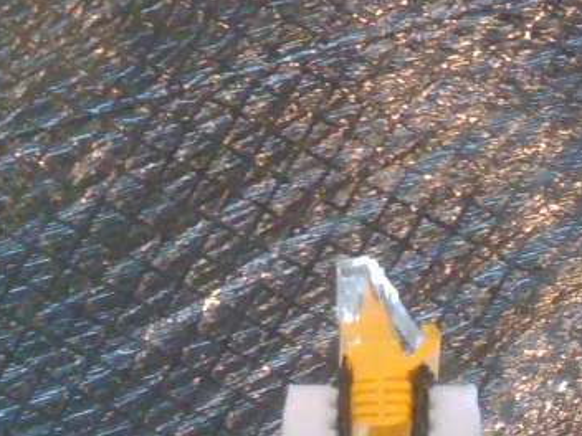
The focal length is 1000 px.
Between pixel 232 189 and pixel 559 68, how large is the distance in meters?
0.090

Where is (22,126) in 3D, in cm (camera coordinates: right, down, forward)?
(-6.7, -2.3, 26.1)

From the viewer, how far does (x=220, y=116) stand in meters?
0.260

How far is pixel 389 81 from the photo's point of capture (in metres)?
0.257

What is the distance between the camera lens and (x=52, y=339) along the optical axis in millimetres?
269

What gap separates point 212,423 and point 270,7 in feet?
0.359

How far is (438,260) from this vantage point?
0.262 m

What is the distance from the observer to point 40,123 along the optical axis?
0.857 ft

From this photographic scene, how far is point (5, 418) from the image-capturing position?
0.893 feet

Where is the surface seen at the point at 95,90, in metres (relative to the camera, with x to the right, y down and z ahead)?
(-0.049, -0.032, 0.259)

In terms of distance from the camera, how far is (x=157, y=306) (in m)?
0.267

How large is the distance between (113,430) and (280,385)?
0.147 feet

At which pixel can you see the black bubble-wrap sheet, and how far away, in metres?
(348,50), 0.256 metres

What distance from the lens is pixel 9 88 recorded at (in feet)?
0.852

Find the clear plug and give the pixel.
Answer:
(371, 299)

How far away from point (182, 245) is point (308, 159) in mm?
39
